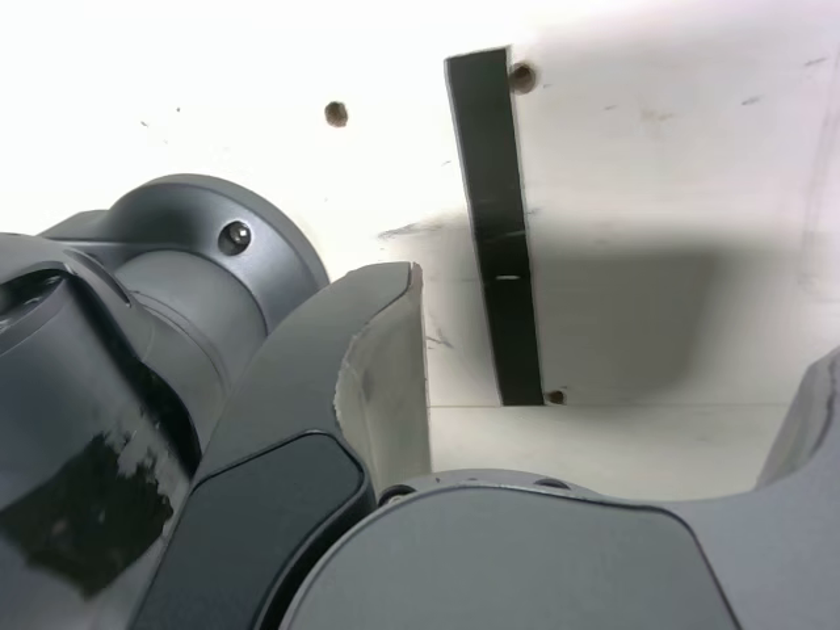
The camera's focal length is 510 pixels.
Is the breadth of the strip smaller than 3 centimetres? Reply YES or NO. YES.
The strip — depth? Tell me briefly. The distance between the lens and the strip is 19.2 centimetres.
